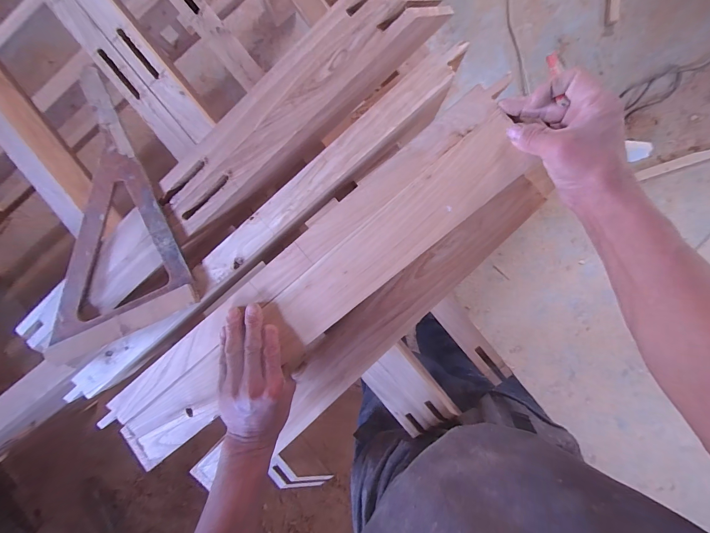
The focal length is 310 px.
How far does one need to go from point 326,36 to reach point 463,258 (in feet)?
1.01

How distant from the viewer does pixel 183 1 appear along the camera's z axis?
1.408 feet

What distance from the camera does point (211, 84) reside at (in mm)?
1195

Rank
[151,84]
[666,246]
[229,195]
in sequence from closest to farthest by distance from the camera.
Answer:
[666,246]
[229,195]
[151,84]

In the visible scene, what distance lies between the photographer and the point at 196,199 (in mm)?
390

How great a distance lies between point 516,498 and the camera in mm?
254

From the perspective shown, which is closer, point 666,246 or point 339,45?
point 666,246

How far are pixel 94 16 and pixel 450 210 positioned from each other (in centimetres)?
57.0

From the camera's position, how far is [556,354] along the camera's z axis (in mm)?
1300

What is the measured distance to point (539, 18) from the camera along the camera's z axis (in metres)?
1.05

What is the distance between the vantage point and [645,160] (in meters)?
1.15

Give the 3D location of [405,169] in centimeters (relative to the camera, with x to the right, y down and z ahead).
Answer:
(5.8, -11.3, 35.4)

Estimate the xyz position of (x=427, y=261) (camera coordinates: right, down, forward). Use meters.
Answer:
(0.098, -0.007, 0.411)

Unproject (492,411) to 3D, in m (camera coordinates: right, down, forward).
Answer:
(0.214, 0.225, 0.476)

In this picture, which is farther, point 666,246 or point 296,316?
point 296,316

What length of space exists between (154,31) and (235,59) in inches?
31.58

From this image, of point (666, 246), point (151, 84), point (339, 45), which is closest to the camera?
point (666, 246)

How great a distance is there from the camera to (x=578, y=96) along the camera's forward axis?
0.29 meters

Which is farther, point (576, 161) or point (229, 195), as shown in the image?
point (229, 195)

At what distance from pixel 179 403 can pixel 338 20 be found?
519 millimetres

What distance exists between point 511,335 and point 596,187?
4.113ft

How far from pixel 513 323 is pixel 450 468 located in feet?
3.97

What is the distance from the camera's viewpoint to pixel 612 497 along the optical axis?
0.23 meters
